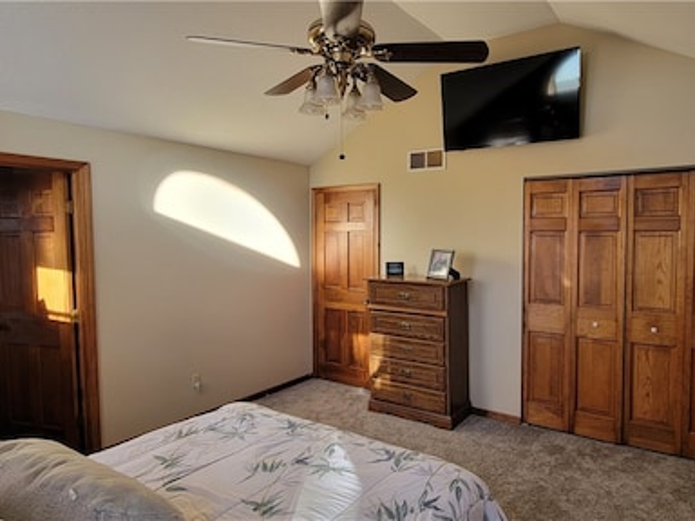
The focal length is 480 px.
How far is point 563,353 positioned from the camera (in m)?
3.50

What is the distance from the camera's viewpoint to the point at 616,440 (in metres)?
3.27

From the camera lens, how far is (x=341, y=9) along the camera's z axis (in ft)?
5.02

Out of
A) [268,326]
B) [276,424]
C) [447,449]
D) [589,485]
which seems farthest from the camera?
[268,326]

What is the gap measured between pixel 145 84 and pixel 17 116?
0.75 m

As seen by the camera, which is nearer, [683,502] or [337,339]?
[683,502]

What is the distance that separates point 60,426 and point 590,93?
442 centimetres

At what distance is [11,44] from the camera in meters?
2.44

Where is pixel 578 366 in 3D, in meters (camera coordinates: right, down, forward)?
(1.73, 0.79, 3.44)

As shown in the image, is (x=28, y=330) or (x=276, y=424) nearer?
(x=276, y=424)

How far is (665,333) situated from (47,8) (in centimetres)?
400

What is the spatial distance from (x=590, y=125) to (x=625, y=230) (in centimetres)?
78

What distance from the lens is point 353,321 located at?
4.71 meters

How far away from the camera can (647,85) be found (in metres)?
3.04

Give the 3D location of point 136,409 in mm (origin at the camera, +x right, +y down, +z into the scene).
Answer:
(-1518, 1087, 3570)

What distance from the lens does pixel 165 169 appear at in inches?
146

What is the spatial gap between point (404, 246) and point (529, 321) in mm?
1243

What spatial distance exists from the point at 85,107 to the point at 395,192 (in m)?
2.39

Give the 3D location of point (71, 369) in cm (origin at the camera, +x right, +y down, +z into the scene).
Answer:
(-187, 75, 337)

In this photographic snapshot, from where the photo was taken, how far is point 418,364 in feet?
12.3

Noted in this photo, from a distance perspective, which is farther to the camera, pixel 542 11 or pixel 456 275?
pixel 456 275

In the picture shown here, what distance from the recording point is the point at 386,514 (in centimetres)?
152

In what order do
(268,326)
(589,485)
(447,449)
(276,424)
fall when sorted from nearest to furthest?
1. (276,424)
2. (589,485)
3. (447,449)
4. (268,326)
